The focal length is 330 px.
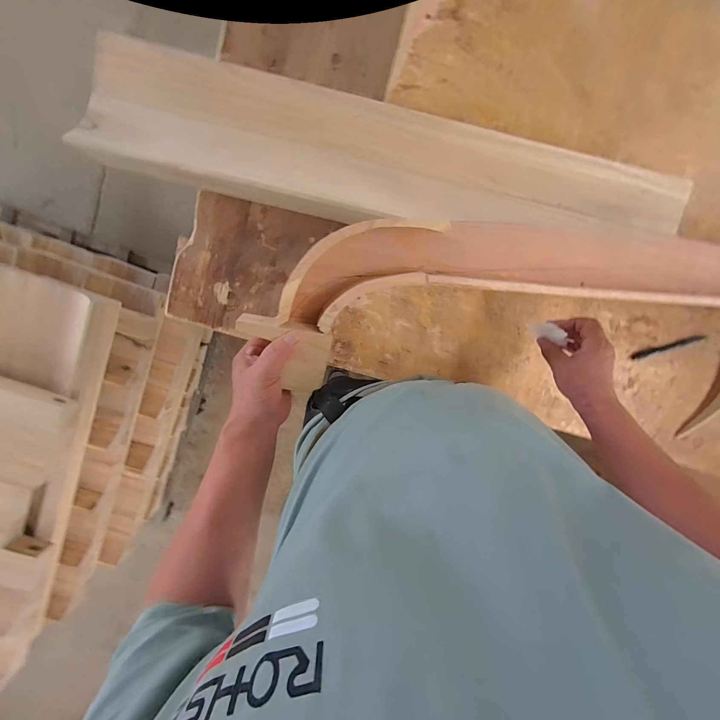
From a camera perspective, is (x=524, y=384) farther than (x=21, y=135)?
No

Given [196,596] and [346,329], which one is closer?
[196,596]

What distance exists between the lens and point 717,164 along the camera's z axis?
575 mm

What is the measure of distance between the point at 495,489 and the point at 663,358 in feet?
2.025

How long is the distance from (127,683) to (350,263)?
409 mm

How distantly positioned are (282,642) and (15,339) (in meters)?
0.940

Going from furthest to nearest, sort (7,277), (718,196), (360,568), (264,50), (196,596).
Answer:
(7,277), (718,196), (264,50), (196,596), (360,568)

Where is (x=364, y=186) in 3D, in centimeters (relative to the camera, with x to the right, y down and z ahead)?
(0.8, -26.6, 50.7)

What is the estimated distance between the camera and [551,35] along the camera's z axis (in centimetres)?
53.0

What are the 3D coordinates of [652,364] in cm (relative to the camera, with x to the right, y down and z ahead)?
(53.9, 0.7, 61.0)

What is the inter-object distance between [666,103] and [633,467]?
59.2 centimetres

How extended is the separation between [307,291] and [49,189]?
1.446 m

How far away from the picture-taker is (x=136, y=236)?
3.764ft

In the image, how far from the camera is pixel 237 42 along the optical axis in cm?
52.5

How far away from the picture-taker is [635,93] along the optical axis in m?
0.538

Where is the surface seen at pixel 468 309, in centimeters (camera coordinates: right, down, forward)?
(19.1, -9.0, 58.6)

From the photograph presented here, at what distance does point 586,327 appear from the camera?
1.531ft

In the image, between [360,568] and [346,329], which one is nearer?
[360,568]

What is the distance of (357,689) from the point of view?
5.10 inches

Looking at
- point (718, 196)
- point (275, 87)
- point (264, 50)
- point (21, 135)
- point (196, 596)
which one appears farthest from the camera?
point (21, 135)

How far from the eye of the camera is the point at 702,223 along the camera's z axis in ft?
1.948

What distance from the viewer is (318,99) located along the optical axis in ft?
1.580

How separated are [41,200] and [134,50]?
1.132m
